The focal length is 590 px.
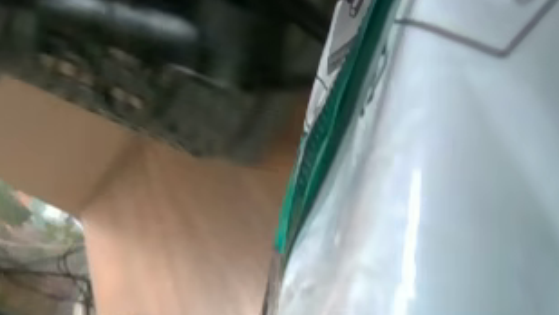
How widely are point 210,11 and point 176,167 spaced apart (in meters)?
0.46

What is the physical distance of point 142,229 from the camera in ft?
2.47

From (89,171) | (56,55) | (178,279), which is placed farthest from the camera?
(89,171)

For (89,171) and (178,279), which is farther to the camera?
(89,171)

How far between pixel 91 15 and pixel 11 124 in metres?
0.62

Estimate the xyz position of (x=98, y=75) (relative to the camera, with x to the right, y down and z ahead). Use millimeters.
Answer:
(-164, -74, 536)

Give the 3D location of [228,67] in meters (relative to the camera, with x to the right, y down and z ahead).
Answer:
(-0.027, -0.046, 0.311)

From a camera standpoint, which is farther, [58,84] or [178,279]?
[178,279]

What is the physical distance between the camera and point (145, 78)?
0.56 meters

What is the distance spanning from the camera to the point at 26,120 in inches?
35.04

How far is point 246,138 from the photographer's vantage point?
626 mm

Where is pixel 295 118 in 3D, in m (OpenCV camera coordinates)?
(0.017, -0.039, 0.607)

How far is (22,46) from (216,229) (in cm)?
25.7

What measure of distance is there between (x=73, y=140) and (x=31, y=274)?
5.726 feet

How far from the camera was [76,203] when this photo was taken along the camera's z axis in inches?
38.54

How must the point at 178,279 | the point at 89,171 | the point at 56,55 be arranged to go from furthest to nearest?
the point at 89,171 > the point at 178,279 > the point at 56,55

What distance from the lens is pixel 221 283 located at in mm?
564

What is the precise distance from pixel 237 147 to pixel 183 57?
11.72 inches

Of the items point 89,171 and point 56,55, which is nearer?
point 56,55

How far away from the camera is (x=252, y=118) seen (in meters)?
0.62

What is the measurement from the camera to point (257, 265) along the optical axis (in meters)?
0.54

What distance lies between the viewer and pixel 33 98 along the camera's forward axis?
0.88 meters

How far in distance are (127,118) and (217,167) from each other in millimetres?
139
